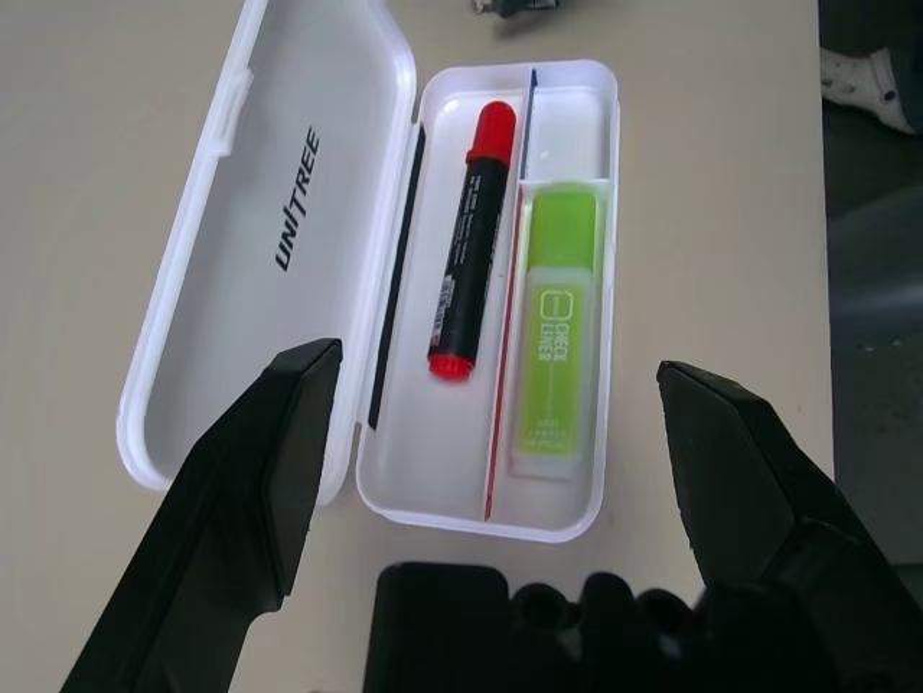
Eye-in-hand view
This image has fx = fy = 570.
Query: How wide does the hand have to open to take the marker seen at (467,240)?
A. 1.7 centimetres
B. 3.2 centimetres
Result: A. 1.7 centimetres
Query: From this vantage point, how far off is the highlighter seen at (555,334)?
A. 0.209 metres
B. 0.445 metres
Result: A. 0.209 metres
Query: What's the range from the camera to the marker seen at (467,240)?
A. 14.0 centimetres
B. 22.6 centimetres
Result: B. 22.6 centimetres
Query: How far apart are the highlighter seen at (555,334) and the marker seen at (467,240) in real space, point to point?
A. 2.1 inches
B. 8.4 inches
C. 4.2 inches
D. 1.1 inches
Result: A. 2.1 inches
